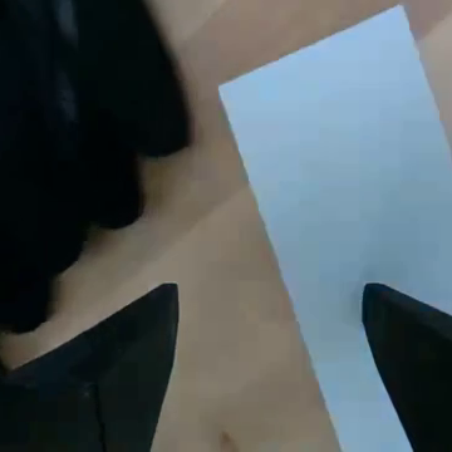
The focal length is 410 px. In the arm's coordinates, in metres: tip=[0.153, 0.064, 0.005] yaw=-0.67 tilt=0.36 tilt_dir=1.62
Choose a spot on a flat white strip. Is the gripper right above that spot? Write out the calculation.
Flat white strip: pixel (357, 214)
Spot straight below the gripper: (265, 291)
Error right in the image ~ 0.025 m
Error up in the image ~ 0.023 m
Image right, in the arm's axes = (cos(yaw), sin(yaw)) = (cos(-0.67), sin(-0.67)) = (0.784, -0.621)
Image up, in the arm's axes = (-sin(yaw), cos(yaw)) = (0.621, 0.784)
Move = error right * image right + error up * image up = 0.025 * (0.784, -0.621) + 0.023 * (0.621, 0.784) = (0.034, 0.003) m
Goal = tip + move = (0.153, 0.064) + (0.034, 0.003) = (0.187, 0.067) m
Distance to move = sqrt(0.034**2 + 0.003**2) = 0.034 m
Lined up (within 0.02 m)? 0.034 >= 0.02, so no
